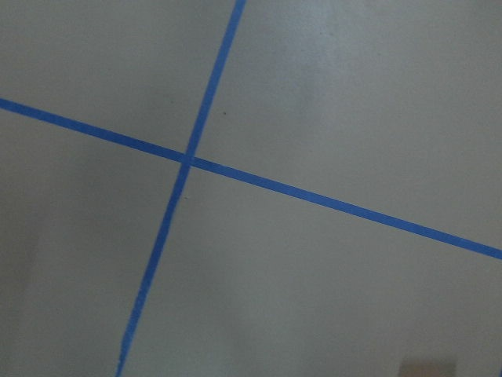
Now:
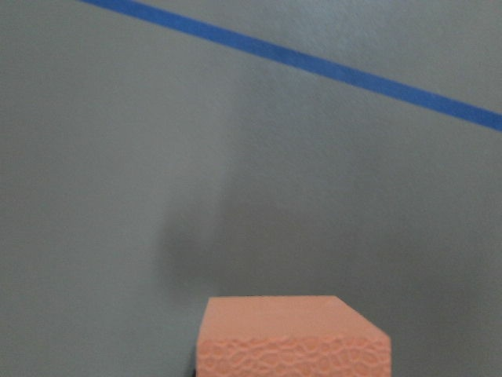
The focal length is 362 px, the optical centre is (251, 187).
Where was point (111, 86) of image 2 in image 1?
[286, 239]
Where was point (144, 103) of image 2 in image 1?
[305, 249]
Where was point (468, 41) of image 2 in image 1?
[486, 207]
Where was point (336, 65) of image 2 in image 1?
[413, 224]
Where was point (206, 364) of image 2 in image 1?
out of view
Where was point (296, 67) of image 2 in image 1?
[391, 225]
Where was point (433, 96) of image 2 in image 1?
[465, 240]
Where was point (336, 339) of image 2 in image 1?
out of view
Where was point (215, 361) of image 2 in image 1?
out of view
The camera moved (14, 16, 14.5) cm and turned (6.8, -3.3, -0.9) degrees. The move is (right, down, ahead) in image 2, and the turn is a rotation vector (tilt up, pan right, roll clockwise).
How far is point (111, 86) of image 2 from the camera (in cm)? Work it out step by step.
Same point in image 1: (286, 239)
Lens distortion: small
Corrected for the turn = (286, 239) rotated by (-6.8, 3.3, 0.9) degrees = (307, 285)
Disparity in y = 285 − 86 = 199 px
Pixels from centre = 285 − 187 = 98 px
Depth = (focal length × move down − pixels from centre × move ahead) / disparity = (362 × 16 − 98 × 14.5) / 199 = (5792 − 1421) / 199 = 4371 / 199 = 22.0 cm
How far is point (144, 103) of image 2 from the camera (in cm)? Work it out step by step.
Same point in image 1: (305, 249)
Lens distortion: small
Corrected for the turn = (305, 249) rotated by (-6.8, 3.3, 0.9) degrees = (327, 296)
Disparity in y = 296 − 103 = 193 px
Pixels from centre = 296 − 187 = 109 px
Depth = (focal length × move down − pixels from centre × move ahead) / disparity = (362 × 16 − 109 × 14.5) / 193 = (5792 − 1580.5) / 193 = 4211.5 / 193 = 21.8 cm
